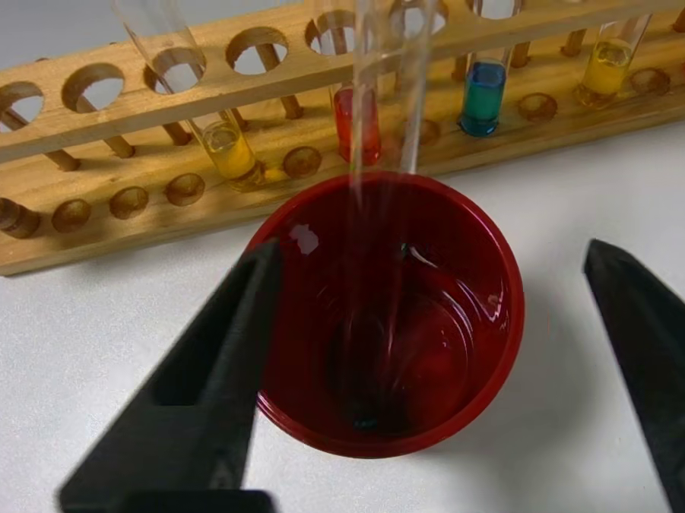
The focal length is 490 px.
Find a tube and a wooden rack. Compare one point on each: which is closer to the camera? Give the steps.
Tube: at (619, 36), depth ≈ 20.8 cm
Wooden rack: at (115, 204), depth ≈ 24.5 cm
Compare the depths: 20.8 < 24.5
Closer: tube
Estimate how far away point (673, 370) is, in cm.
8.4
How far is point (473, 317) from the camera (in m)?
0.193
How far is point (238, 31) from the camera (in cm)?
17.7
